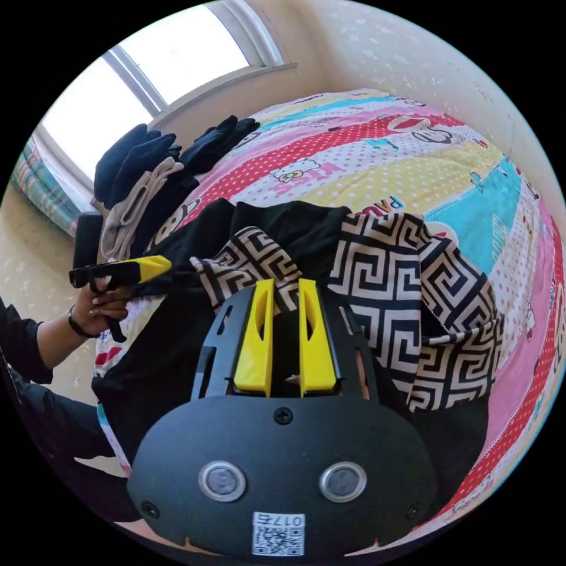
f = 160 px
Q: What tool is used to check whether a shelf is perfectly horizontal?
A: A spirit level
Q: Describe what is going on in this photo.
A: A black gripper with yellow jaws is held over a black garment with a Greek key pattern, spread on a bed with a colorful striped cover. On the left, a person's hand holds another black and yellow device. Dark and beige clothes are piled near a bright window.
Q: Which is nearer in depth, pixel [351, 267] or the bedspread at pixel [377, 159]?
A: Pixel [351, 267].
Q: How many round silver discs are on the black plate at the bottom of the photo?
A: There are two round silver discs on the black plate.
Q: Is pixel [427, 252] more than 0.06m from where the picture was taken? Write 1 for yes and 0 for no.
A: 1
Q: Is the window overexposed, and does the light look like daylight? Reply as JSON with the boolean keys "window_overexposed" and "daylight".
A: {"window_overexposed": true, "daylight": true}
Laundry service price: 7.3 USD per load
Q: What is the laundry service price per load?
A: The laundry service costs 7.3 USD per load.
